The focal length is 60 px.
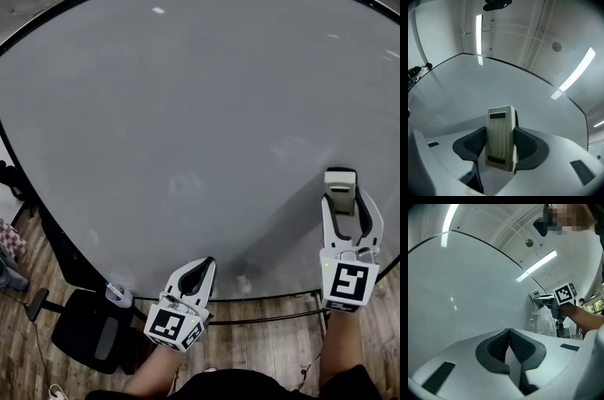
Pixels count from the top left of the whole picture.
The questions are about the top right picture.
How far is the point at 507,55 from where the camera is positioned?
5.579 ft

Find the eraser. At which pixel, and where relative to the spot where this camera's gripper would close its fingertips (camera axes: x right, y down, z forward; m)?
(500, 134), offset (0.005, 0.006, -0.021)

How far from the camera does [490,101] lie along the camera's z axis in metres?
0.156

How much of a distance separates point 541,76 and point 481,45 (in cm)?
214.0

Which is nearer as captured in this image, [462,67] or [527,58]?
[462,67]

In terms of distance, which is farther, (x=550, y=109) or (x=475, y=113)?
(x=550, y=109)

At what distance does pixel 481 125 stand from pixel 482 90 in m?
0.106

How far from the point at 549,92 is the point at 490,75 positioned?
10.64 inches

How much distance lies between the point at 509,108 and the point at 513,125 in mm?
30

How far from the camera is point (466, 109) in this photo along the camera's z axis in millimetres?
129

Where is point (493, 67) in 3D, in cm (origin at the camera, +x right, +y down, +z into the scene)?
(-5.8, -14.9, 26.0)

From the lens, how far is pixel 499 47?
153.9cm

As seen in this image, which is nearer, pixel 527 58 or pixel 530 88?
pixel 530 88

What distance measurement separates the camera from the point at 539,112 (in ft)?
0.539

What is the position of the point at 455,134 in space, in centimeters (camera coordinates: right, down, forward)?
(-11.2, 8.2, 9.0)

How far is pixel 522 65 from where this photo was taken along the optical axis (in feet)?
5.706

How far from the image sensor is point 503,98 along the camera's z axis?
169mm

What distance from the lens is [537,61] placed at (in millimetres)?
1530
